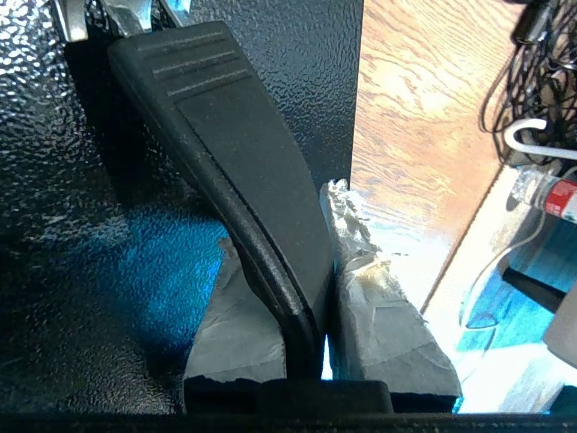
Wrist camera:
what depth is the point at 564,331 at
77.7 centimeters

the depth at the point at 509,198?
79.9 centimeters

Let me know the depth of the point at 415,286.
73.2 centimeters

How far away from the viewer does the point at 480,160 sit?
70.5 centimeters

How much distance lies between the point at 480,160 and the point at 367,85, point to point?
34.0 centimeters

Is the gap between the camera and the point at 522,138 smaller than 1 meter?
Yes

